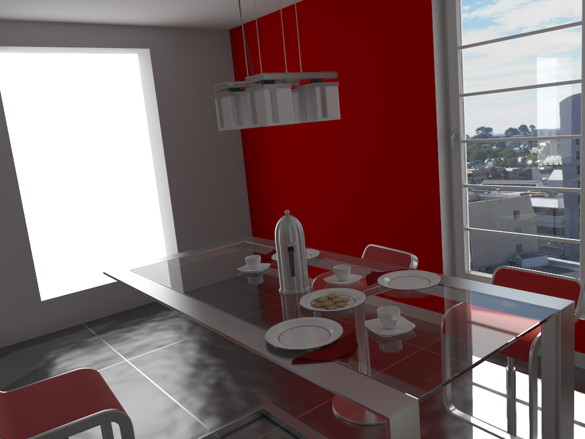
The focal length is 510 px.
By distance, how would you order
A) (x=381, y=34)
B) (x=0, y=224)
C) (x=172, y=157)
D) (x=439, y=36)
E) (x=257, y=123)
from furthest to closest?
(x=172, y=157)
(x=0, y=224)
(x=381, y=34)
(x=439, y=36)
(x=257, y=123)

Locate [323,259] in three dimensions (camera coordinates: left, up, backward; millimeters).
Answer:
(-132, -171, -2149)

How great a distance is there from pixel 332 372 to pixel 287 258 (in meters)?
0.61

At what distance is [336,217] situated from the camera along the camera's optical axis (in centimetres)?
448

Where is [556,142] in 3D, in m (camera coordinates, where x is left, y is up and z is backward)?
(-1.57, 0.46, -3.01)

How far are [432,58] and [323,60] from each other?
3.63ft

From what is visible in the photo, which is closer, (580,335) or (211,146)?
(580,335)

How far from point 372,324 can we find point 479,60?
251 cm

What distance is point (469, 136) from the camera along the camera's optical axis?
3.45m

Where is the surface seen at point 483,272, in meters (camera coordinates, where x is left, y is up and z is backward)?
(-1.34, -0.38, -3.56)

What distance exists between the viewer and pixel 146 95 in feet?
16.4

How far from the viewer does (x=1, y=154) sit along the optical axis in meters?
4.07

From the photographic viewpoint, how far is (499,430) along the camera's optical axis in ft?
6.66

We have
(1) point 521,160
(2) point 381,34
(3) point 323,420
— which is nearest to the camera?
(3) point 323,420

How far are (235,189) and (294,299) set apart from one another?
385cm

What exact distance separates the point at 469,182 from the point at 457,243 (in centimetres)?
45

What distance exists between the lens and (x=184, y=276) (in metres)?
2.10

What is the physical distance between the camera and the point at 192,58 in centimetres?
502

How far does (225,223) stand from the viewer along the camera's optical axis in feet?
17.8

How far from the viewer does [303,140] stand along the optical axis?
4.64m

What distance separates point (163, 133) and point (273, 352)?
3.96 meters

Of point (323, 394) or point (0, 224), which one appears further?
point (0, 224)

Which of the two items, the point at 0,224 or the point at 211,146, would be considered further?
the point at 211,146
